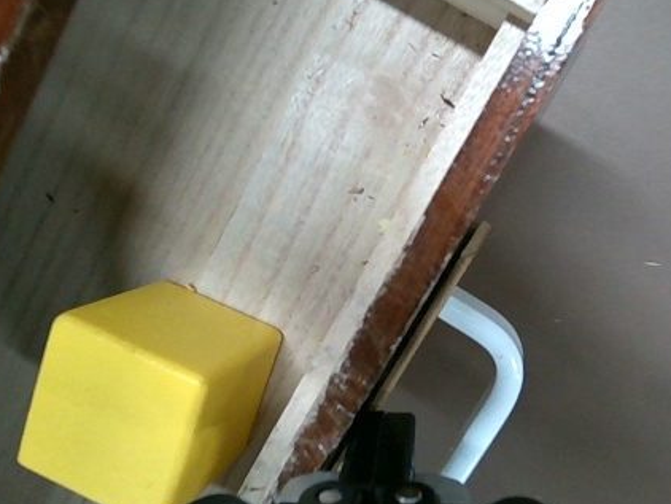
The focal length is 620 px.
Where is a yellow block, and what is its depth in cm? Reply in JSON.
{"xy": [148, 399], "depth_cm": 14.7}
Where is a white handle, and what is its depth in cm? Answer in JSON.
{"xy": [506, 371], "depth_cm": 21.6}
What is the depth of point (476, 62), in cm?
16.4
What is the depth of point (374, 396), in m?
0.159
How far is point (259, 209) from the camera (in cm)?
17.9
